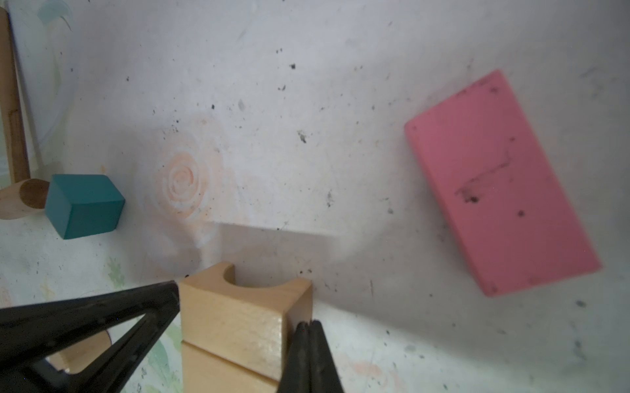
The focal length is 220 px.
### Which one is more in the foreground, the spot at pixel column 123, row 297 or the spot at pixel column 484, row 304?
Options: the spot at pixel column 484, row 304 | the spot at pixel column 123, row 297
the spot at pixel column 484, row 304

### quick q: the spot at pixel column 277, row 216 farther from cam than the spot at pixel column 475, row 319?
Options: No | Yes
Yes

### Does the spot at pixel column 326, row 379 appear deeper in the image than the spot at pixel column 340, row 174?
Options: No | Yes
No

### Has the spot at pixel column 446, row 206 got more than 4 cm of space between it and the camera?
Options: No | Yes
Yes

